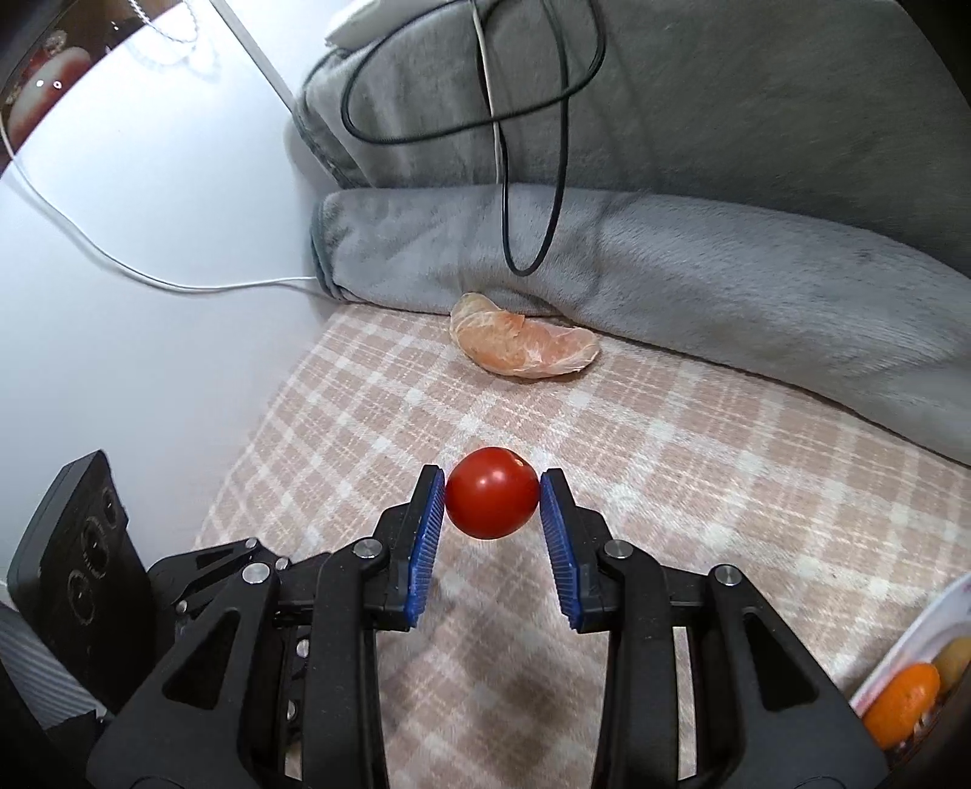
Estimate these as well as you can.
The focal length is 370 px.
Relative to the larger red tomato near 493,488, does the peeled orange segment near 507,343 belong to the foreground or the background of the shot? The background.
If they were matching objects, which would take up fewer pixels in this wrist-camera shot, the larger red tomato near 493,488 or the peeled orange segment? The peeled orange segment.
